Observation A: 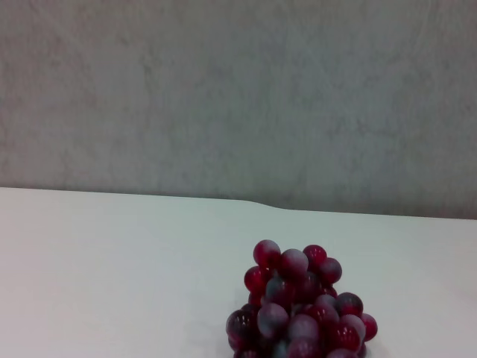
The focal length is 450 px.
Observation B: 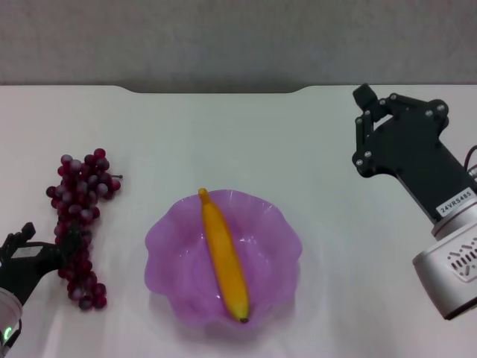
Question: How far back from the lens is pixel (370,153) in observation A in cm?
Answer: 56.6 centimetres

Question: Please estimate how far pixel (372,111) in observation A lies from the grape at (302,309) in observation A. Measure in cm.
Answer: 33.7 centimetres

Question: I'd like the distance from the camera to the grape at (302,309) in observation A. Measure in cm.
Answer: 27.8 centimetres

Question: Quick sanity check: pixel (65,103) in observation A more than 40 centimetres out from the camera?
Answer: yes

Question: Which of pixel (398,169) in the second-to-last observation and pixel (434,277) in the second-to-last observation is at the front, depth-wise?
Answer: pixel (434,277) in the second-to-last observation

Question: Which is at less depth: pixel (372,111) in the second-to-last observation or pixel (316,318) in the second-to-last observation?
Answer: pixel (316,318) in the second-to-last observation

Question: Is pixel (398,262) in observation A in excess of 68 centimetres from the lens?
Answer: no

